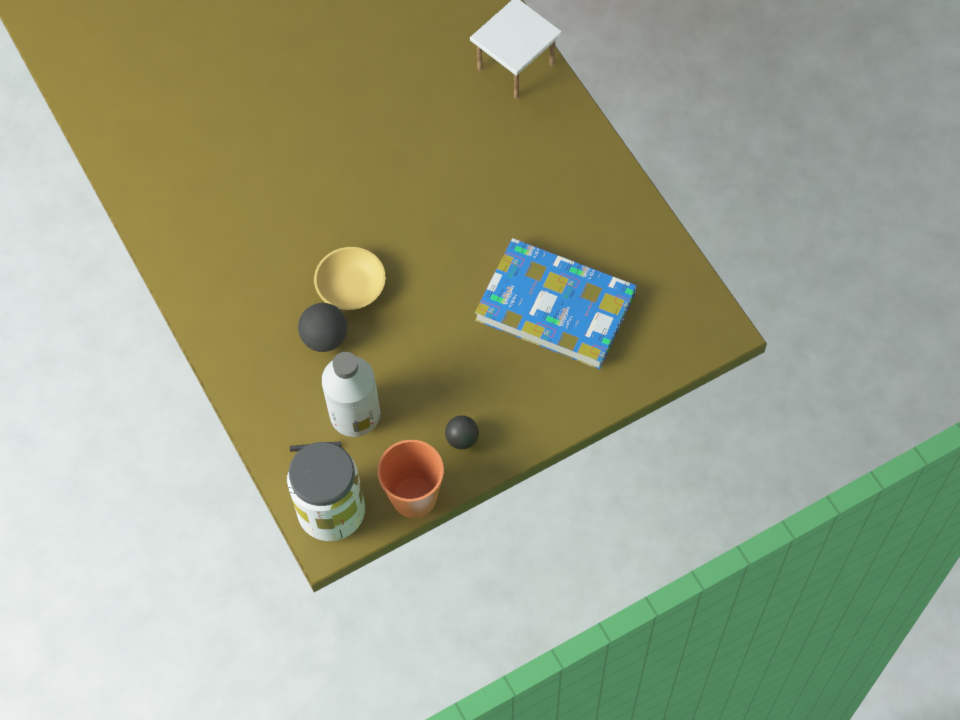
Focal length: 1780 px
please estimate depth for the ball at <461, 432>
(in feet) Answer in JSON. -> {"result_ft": 7.2}
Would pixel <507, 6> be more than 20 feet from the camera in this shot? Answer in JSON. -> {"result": false}
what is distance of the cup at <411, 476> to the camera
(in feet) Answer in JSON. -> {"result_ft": 7.3}
